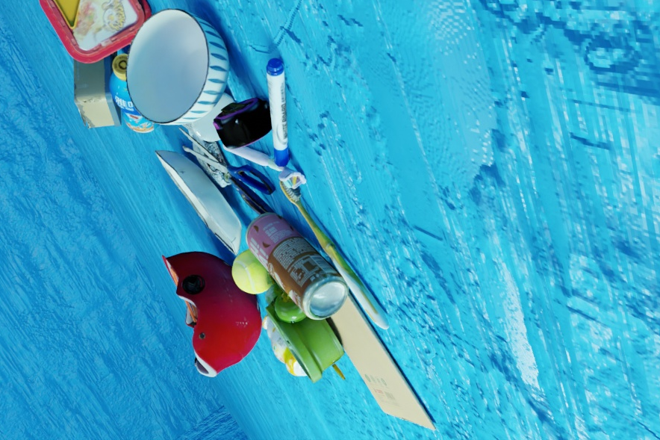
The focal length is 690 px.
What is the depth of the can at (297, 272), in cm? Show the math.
Opposite edges: (255, 218), (338, 310)
True size ~ 14.1 cm
Size in pixels = sqrt((338 - 255)**2 + (310 - 218)**2) = 124 px
Depth = focal length * true size / size in pixels = 690 * 14.1 / 124 = 78.5 cm
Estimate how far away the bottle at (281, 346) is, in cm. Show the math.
Opposite edges: (264, 317), (300, 377)
True size ~ 10.6 cm
Size in pixels = sqrt((300 - 264)**2 + (377 - 317)**2) = 70 px
Depth = focal length * true size / size in pixels = 690 * 10.6 / 70 = 104.5 cm
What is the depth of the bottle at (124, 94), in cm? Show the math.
Opposite edges: (116, 54), (146, 133)
True size ~ 12.0 cm
Size in pixels = sqrt((146 - 116)**2 + (133 - 54)**2) = 85 px
Depth = focal length * true size / size in pixels = 690 * 12.0 / 85 = 97.4 cm
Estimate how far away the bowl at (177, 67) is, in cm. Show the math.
Opposite edges: (177, 9), (177, 124)
True size ~ 11.9 cm
Size in pixels = 124 - 9 = 115 px
Depth = focal length * true size / size in pixels = 690 * 11.9 / 115 = 71.4 cm
